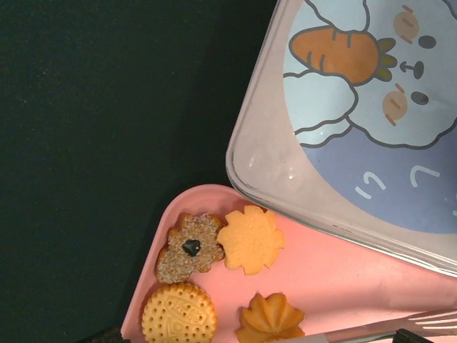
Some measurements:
**In image coordinates where y increases downward, which object has the smaller y value: the flower cookie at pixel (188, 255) or the lid?
(1) the lid (2) the flower cookie**
(1) the lid

**Suppose the picture is spun 180°: on which side of the round dotted biscuit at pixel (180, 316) does the lid land, left or right?
(1) right (2) left**
(2) left

**In pixel coordinates where y counts downward from the top row, which of the flower cookie or the round dotted biscuit has the larger y value?
(1) the flower cookie (2) the round dotted biscuit**
(2) the round dotted biscuit

**After turning this image 90 degrees to the left, is the lid in the bottom or top half?
(1) top (2) bottom**
(1) top

